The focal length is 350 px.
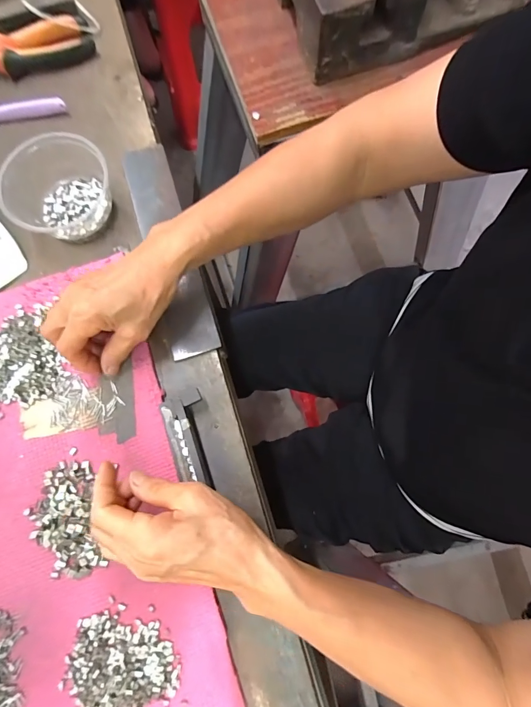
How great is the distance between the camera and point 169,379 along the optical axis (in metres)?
0.35

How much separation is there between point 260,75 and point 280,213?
0.923ft

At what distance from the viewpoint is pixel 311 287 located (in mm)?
1105

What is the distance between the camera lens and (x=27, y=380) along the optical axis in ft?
1.11

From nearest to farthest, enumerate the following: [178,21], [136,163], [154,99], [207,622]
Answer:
1. [207,622]
2. [136,163]
3. [178,21]
4. [154,99]

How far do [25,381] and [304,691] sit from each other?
0.38 m

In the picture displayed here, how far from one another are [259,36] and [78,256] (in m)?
0.39

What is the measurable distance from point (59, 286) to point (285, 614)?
14.21 inches

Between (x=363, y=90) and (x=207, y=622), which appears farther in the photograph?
(x=363, y=90)

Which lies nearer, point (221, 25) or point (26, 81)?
point (26, 81)

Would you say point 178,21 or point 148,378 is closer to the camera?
point 148,378

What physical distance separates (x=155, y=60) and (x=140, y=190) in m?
1.04

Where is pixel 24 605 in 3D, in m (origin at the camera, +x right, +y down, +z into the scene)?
(-0.210, 0.220, 0.296)

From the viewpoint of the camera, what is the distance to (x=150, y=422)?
1.094 feet

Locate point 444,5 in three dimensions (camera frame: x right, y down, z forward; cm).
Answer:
(22.2, -43.1, 46.5)

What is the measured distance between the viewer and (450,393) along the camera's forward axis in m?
0.31

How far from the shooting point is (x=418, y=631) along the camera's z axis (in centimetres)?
24.0

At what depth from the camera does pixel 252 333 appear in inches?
19.30

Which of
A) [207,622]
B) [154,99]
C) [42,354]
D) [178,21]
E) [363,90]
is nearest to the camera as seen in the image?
[207,622]

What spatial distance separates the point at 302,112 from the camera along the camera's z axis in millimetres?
464

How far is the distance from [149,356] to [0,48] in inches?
16.06

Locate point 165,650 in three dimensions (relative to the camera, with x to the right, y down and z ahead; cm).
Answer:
(-8.4, 25.0, 28.4)

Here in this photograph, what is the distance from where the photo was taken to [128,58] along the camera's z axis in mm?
447
